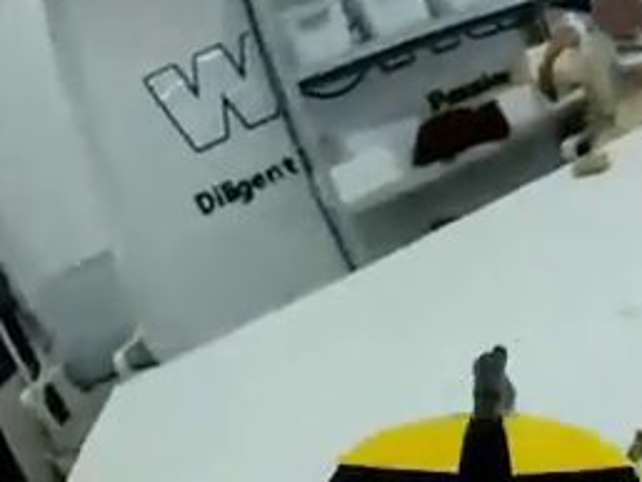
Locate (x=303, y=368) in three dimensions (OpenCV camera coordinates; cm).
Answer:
(-2.8, 16.3, 67.6)

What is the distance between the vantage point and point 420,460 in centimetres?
8.8

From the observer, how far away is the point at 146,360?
6.388 ft

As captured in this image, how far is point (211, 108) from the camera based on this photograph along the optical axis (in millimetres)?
2504

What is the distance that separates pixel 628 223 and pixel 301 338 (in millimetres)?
491

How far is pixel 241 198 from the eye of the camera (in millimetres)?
2569

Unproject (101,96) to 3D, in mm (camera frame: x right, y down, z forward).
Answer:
(-1133, -654, 2414)

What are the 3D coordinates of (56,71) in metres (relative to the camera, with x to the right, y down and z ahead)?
(-1.273, -0.698, 2.140)

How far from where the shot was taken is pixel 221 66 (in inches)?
98.00

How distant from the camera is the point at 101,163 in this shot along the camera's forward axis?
244.0 centimetres

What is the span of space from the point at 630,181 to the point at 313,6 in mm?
1575

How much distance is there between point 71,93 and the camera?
2.380 meters

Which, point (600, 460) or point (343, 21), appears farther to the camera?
point (343, 21)

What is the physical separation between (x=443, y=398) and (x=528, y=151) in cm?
233.0

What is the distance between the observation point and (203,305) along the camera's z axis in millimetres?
2582

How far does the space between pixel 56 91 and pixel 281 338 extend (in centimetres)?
193.8

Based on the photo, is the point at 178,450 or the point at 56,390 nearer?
the point at 178,450

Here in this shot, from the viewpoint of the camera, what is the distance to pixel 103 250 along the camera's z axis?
204.0cm

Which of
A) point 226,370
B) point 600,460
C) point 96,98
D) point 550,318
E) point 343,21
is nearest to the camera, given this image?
point 600,460

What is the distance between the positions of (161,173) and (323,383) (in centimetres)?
210.4

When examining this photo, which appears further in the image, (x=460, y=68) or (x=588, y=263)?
(x=460, y=68)

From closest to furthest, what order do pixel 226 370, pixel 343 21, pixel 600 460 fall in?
1. pixel 600 460
2. pixel 226 370
3. pixel 343 21

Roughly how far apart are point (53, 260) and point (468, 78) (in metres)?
2.273
